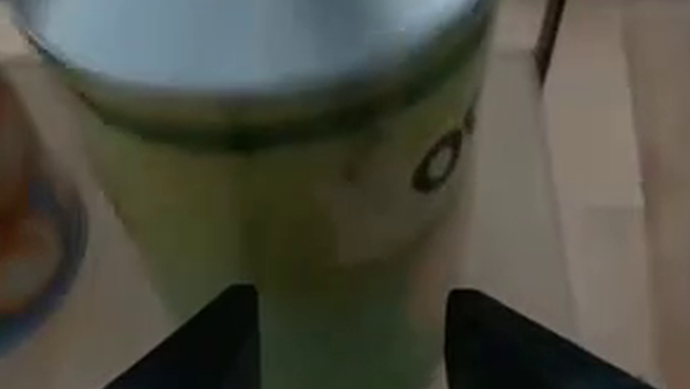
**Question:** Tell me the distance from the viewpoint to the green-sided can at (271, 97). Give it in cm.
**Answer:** roughly 9.5 cm

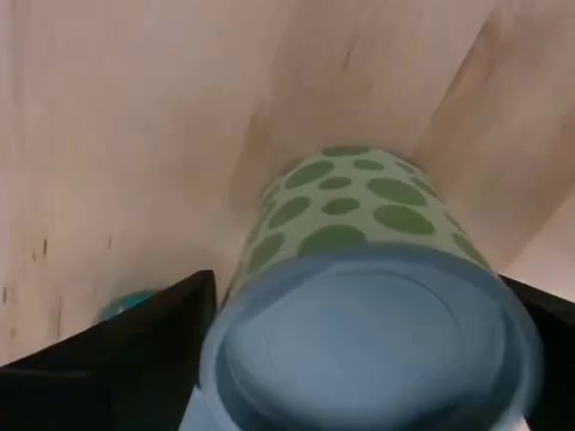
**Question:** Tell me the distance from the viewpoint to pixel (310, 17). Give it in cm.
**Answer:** roughly 8.9 cm

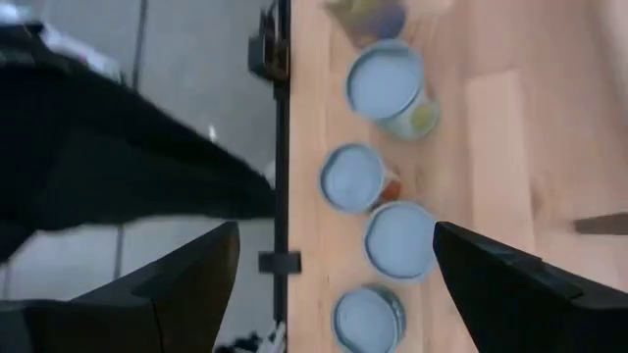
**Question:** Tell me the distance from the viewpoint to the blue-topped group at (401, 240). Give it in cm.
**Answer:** roughly 24.4 cm

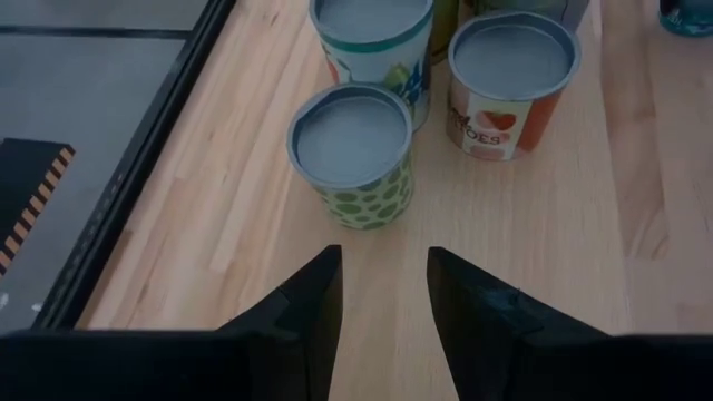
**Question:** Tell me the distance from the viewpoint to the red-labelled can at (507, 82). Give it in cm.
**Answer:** roughly 18.4 cm

